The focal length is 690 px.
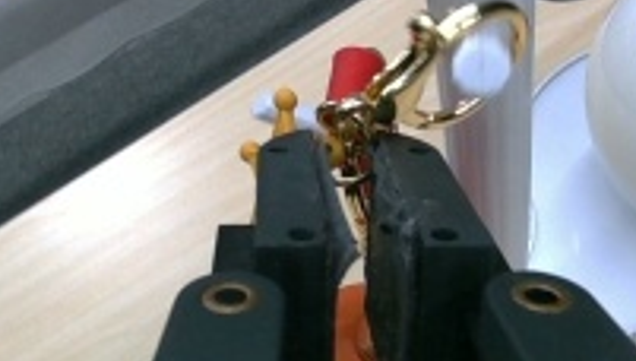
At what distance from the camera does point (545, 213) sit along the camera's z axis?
308 millimetres

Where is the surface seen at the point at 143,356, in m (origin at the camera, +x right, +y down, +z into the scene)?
(-0.081, 0.081, 0.320)

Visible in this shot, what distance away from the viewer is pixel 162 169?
0.396 metres

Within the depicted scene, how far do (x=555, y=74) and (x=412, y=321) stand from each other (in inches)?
12.12

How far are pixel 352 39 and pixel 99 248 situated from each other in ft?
0.659

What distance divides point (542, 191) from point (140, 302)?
0.650 feet

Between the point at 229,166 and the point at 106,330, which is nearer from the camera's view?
the point at 106,330

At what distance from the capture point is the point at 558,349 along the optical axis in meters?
0.065

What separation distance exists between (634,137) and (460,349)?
0.187 metres

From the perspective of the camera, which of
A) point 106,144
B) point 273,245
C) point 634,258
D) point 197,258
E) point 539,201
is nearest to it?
point 273,245

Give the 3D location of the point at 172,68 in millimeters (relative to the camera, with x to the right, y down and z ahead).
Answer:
(-343, -265, 1591)

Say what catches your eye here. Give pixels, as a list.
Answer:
- small white peg (482, 58)
- keychain (409, 87)

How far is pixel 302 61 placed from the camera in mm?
434

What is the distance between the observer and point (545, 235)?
0.301 meters

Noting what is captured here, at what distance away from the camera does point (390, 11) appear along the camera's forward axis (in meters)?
0.447

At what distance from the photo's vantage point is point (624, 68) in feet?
0.789

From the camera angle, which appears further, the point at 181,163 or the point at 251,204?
the point at 181,163

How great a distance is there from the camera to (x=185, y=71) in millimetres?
1575
